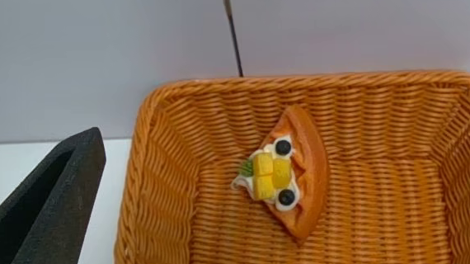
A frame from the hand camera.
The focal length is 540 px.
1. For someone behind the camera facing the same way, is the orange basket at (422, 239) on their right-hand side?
yes
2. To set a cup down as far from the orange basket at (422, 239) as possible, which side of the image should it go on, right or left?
left
